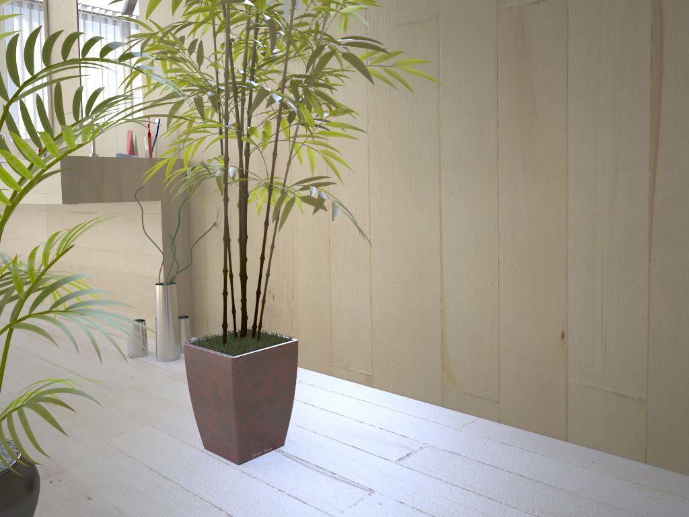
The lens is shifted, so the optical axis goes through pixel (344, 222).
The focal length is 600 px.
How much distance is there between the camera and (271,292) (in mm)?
2222

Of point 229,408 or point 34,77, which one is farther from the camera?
point 229,408

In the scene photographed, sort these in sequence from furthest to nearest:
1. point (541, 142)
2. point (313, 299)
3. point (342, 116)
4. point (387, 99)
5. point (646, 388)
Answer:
point (313, 299)
point (342, 116)
point (387, 99)
point (541, 142)
point (646, 388)

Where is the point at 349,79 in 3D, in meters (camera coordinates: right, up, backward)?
(0.02, 0.46, -1.90)

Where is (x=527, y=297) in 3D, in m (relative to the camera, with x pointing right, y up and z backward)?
(0.47, -0.19, -1.53)

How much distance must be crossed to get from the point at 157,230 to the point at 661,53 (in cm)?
194

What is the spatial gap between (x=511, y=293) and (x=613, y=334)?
27 cm

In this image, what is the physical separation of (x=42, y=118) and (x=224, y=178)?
1.47 ft

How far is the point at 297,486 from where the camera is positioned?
1.28 m

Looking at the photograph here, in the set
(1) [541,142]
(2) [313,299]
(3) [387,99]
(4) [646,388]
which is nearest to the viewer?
(4) [646,388]

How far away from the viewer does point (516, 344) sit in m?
1.56

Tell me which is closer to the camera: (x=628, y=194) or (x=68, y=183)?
(x=628, y=194)

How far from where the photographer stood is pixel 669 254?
1299 mm

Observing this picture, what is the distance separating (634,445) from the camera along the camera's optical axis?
1.37 meters

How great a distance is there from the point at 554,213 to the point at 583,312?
0.81 feet

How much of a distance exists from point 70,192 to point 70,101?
135 cm

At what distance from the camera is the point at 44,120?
1110 mm

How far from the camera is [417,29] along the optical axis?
67.4 inches

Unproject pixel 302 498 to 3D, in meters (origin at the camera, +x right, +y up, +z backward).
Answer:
(-0.09, -0.57, -1.23)

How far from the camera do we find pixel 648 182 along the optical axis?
132 centimetres

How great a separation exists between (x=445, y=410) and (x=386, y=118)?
0.87m

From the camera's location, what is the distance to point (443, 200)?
5.53ft

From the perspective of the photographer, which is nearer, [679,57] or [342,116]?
[679,57]
